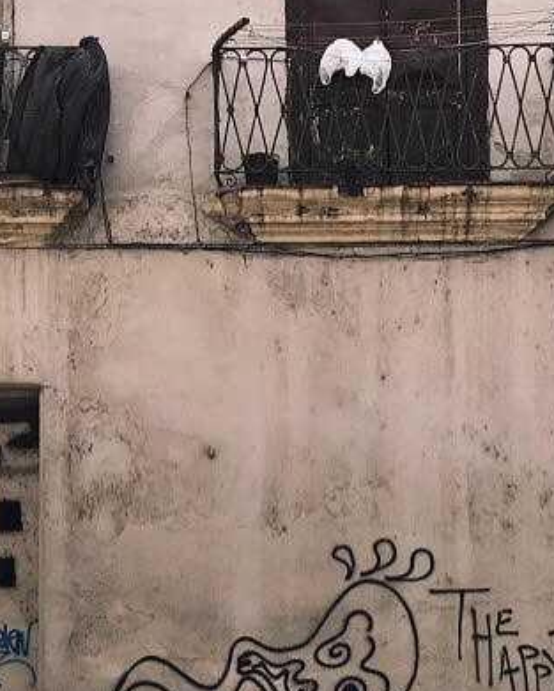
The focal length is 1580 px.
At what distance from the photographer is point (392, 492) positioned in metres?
11.6

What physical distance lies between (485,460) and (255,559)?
1.86 meters

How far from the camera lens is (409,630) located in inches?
448

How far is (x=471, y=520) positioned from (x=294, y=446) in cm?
142

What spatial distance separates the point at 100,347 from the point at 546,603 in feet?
12.5

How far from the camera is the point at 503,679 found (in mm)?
11324

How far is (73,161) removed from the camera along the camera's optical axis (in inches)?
455

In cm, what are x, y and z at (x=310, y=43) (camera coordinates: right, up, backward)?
(25, 226, -1208)

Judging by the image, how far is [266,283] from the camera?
468 inches

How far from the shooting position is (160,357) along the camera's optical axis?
11763 millimetres

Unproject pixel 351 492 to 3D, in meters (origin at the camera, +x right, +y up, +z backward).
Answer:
(0.55, -1.09, -11.61)

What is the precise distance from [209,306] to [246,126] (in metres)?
1.38

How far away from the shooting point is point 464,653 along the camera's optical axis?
11338 mm

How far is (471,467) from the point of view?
11.7 metres

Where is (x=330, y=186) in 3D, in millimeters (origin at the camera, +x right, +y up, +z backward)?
(384, 1147, -11587)

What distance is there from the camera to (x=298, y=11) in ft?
39.9

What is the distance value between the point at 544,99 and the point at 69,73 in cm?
352

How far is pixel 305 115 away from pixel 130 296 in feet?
6.14
